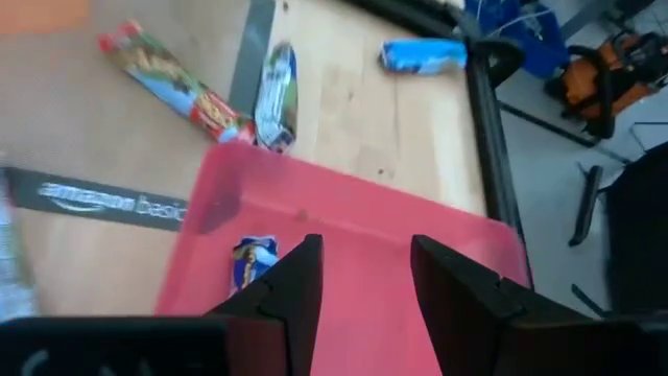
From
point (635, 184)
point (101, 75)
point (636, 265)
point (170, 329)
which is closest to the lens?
point (170, 329)

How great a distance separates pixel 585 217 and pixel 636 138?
4.770 feet

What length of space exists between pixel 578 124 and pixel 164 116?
113.33 inches

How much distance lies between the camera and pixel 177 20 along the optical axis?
309 mm

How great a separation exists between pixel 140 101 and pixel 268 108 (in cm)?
10.0

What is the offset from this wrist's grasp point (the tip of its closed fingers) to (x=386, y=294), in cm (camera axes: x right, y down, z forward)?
(3.3, 7.0, 17.9)

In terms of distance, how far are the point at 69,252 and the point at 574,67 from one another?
2.90m

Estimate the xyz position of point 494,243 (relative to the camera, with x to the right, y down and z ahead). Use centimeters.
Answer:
(14.6, 5.0, 30.8)

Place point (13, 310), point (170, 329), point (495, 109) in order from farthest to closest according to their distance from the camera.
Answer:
1. point (495, 109)
2. point (13, 310)
3. point (170, 329)

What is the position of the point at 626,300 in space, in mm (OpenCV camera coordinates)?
(1517, 574, 1738)

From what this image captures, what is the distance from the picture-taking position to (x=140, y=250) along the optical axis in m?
0.23

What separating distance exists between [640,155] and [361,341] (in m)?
3.40

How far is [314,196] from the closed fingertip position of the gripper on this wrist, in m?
0.16

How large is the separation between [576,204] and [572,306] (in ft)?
2.20

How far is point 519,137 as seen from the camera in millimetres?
2038

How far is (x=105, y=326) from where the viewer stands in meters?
0.03

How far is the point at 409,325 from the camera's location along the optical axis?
285 mm

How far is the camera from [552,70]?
2.37m

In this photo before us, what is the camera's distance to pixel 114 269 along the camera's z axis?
21.5cm

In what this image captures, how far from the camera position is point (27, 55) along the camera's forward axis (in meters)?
0.24

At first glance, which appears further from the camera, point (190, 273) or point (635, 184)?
point (635, 184)

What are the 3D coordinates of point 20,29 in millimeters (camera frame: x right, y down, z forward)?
(-232, -118, 247)

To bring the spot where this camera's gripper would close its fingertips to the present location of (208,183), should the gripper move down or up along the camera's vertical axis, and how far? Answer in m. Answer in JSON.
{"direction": "up", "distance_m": 0.023}

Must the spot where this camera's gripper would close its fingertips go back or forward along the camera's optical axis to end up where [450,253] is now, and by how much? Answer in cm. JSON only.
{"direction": "back", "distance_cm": 2.0}

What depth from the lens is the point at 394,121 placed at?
37.5cm

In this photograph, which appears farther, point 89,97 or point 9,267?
point 89,97
